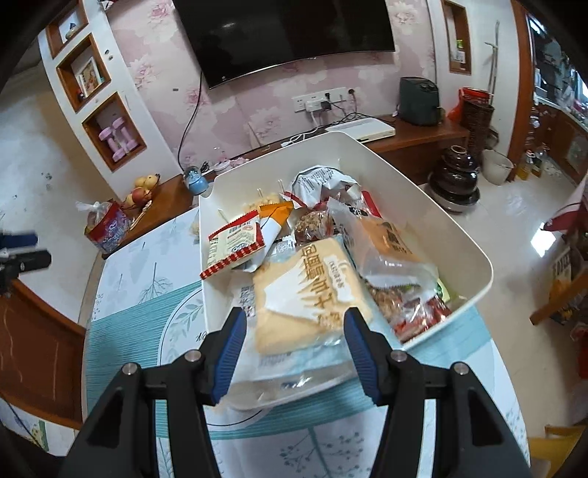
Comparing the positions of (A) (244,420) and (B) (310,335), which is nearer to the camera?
(B) (310,335)

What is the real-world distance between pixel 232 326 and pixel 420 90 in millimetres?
1420

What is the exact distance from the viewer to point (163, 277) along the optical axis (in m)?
0.346

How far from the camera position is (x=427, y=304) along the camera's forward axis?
0.635 feet

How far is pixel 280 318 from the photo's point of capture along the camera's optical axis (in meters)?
0.164

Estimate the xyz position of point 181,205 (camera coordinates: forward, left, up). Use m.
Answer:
(0.960, 0.538, 0.226)

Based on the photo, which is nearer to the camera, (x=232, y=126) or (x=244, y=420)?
(x=244, y=420)

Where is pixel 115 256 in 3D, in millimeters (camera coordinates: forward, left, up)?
(446, 462, -7)

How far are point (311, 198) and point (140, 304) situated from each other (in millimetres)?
342

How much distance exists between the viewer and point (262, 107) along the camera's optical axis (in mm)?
1038

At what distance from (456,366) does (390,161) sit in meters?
1.194

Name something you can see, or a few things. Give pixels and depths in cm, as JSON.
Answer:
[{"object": "snow globe", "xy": [195, 182], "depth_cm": 102.1}, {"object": "white box", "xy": [362, 129], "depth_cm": 101.7}, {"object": "fruit basket", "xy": [142, 191], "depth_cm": 88.3}, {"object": "dark pot", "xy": [458, 177], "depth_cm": 91.9}, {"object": "wooden sideboard", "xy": [415, 136], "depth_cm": 97.6}, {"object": "large yellow bread bag", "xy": [309, 291], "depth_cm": 17.5}]

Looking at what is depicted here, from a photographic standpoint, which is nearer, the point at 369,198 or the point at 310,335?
the point at 310,335

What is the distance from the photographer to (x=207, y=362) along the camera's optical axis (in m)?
0.075

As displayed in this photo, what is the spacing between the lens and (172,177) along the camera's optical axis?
3.588 feet

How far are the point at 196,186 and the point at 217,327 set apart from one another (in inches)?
40.85

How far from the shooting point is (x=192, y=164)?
1.174 meters

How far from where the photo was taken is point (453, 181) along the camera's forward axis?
94.8cm
